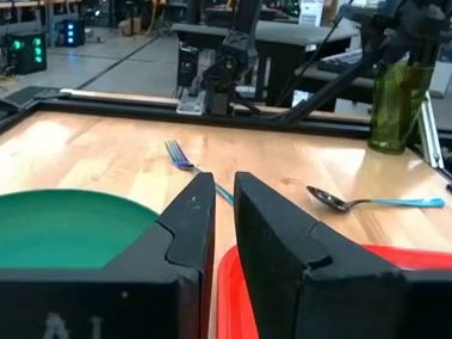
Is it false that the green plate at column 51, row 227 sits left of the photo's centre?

no

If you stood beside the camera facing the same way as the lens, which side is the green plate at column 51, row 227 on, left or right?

left

